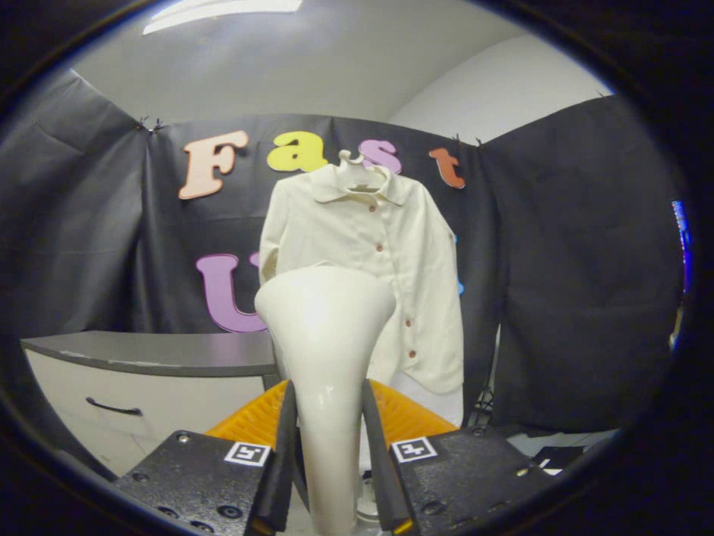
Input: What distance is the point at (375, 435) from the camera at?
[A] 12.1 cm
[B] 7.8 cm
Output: [B]
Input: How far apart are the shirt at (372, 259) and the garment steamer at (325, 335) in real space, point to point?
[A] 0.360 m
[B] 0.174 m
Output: [A]
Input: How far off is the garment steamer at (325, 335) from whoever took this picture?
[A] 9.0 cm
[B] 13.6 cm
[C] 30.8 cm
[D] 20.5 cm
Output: [B]
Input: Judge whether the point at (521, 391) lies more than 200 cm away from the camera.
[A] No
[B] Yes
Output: [A]
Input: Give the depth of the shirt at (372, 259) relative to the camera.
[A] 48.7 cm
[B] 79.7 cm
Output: [A]
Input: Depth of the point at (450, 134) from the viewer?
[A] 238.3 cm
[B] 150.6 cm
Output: [B]
